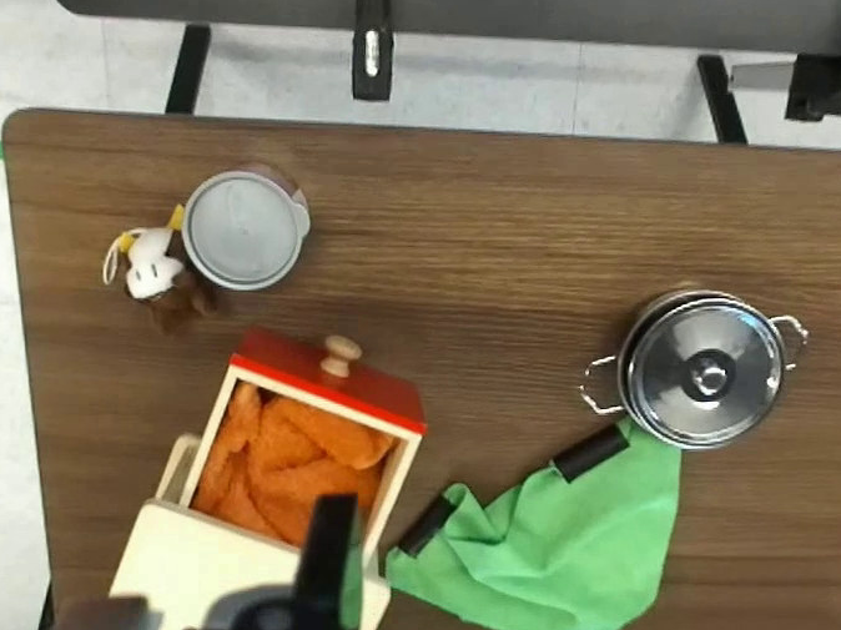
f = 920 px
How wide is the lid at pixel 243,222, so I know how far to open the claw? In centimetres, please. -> Just about 6.5 centimetres.
